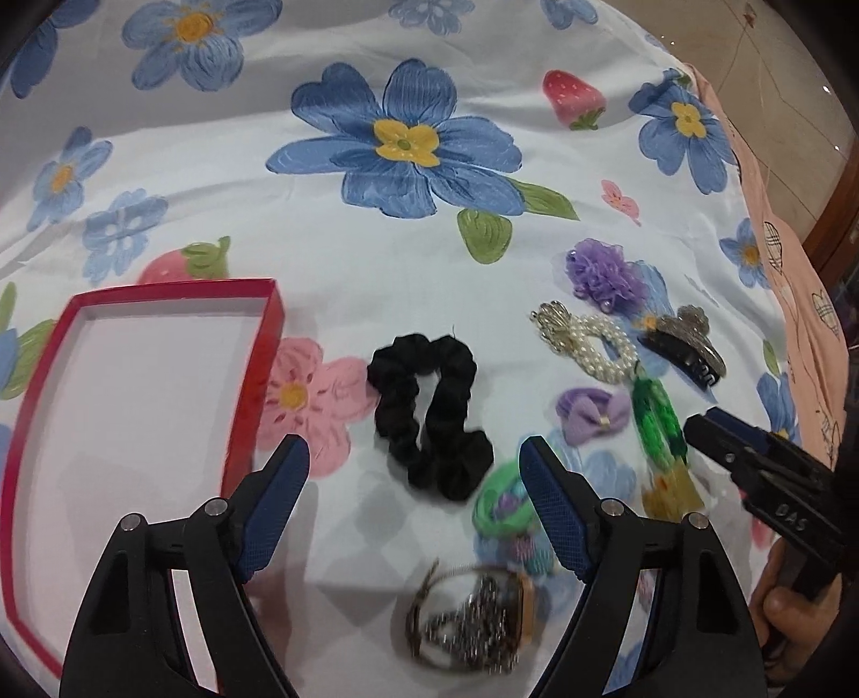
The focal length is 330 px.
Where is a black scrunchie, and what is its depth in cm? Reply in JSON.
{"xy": [455, 459], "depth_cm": 14.6}
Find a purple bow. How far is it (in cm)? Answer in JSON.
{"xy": [589, 413], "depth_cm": 17.0}
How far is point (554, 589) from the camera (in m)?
0.129
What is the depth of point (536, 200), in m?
0.316
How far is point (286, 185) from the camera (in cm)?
25.0
